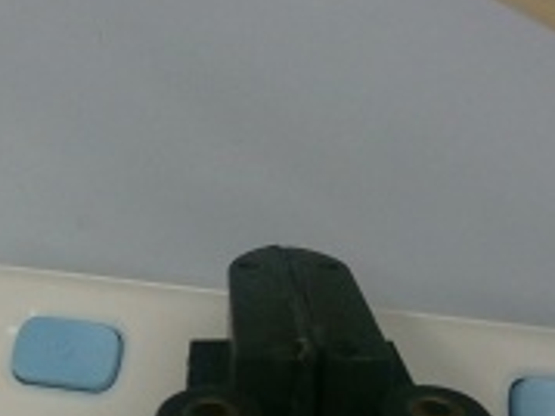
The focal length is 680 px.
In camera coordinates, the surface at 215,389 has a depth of 7.6 centimetres.
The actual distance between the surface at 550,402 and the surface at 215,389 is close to 6.3 centimetres.
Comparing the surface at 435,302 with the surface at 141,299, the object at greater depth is the surface at 435,302.
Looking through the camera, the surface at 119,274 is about 15.1 centimetres away.
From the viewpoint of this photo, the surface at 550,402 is 11.1 centimetres away.
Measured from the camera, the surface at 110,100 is 17.4 centimetres away.
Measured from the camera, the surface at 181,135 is 17.1 centimetres away.
